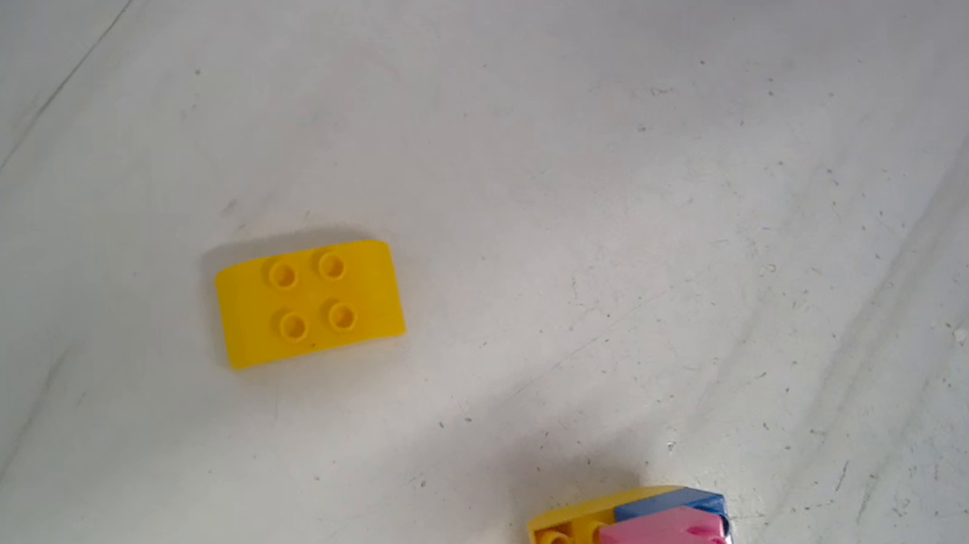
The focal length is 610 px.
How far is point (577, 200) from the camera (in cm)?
24.0
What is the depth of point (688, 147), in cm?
25.1
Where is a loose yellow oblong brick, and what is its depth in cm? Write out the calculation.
Location: (310, 303)
Endpoints: (221, 320), (396, 282)
Apparent size = √((396 − 221)² + (320 − 282)²) = 179 px
Physical size ≈ 5.9 cm
Distance = focal length × physical size ÷ apparent size = 610 × 5.9 ÷ 179 = 20.1 cm
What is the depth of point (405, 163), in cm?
22.7
